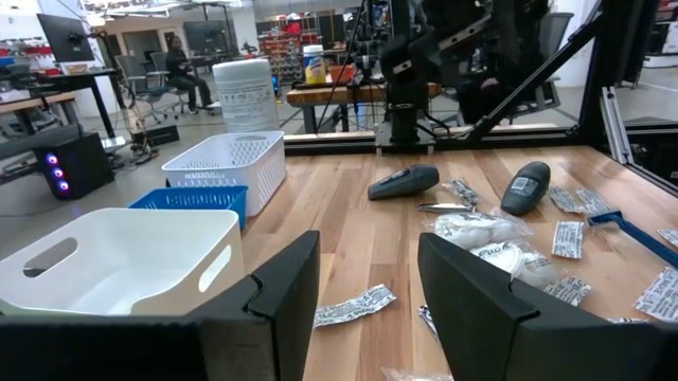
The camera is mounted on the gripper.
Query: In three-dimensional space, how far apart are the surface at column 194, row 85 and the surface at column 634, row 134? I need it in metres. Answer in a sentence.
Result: A straight line from the surface at column 194, row 85 to the surface at column 634, row 134 would be 3.83 m long.
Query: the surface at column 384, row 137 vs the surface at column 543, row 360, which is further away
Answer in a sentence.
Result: Between the surface at column 543, row 360 and the surface at column 384, row 137, the one that lies farther from the camera is the surface at column 384, row 137.
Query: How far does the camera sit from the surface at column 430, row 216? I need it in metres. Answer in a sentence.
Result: From where the picture was taken, the surface at column 430, row 216 is about 0.45 m away.
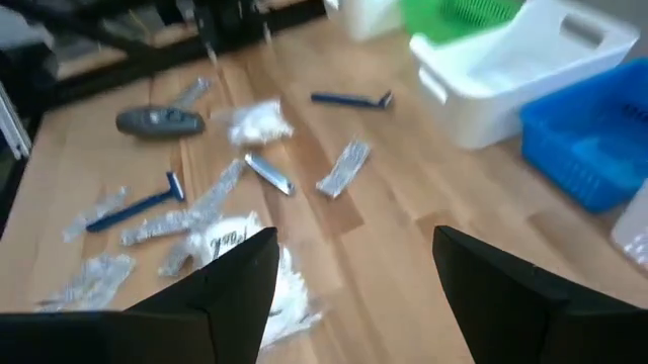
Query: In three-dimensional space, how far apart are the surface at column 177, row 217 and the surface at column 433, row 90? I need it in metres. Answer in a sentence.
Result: A straight line from the surface at column 177, row 217 to the surface at column 433, row 90 would be 0.32 m long.
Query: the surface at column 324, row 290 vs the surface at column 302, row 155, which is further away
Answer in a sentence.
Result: Between the surface at column 302, row 155 and the surface at column 324, row 290, the one that lies farther from the camera is the surface at column 302, row 155.
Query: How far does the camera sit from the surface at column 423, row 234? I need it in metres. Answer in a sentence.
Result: From where the picture was taken, the surface at column 423, row 234 is about 0.31 m away.
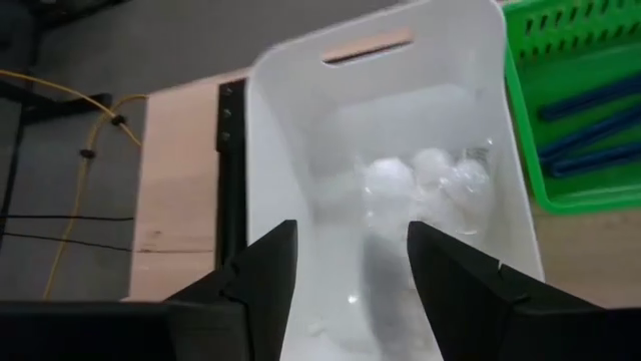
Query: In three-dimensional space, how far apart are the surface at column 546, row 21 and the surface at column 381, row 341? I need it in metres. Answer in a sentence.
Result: A straight line from the surface at column 546, row 21 to the surface at column 381, row 341 would be 0.21 m long.
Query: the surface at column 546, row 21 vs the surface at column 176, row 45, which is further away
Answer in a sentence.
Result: Between the surface at column 176, row 45 and the surface at column 546, row 21, the one that lies farther from the camera is the surface at column 176, row 45.
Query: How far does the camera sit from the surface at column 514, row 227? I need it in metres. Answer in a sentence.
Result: From where the picture was taken, the surface at column 514, row 227 is about 0.17 m away.
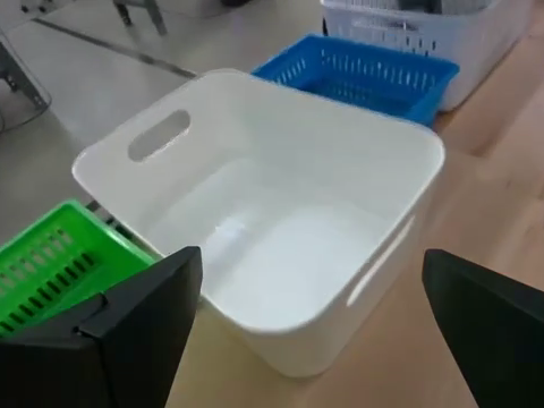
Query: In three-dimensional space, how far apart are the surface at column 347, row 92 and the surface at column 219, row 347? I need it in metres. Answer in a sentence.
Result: A straight line from the surface at column 347, row 92 to the surface at column 219, row 347 would be 0.26 m long.
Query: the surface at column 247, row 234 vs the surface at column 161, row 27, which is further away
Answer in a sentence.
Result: Between the surface at column 161, row 27 and the surface at column 247, row 234, the one that lies farther from the camera is the surface at column 161, row 27.
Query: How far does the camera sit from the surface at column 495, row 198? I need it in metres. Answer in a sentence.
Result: From where the picture was taken, the surface at column 495, row 198 is about 0.25 m away.
